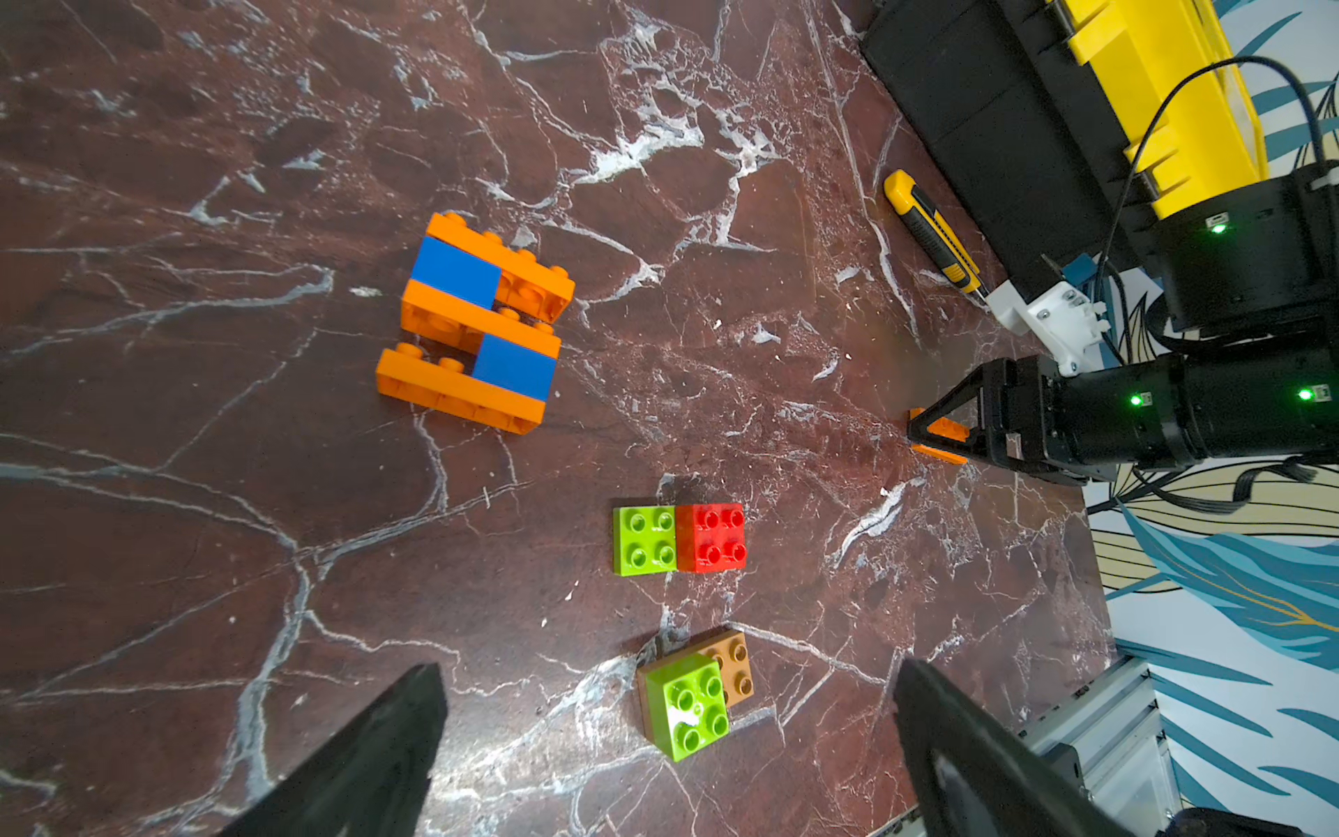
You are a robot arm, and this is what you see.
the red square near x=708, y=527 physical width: 3.6 centimeters
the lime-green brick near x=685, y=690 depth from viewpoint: 21.3 centimeters
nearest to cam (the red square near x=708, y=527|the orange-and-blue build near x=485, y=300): the orange-and-blue build
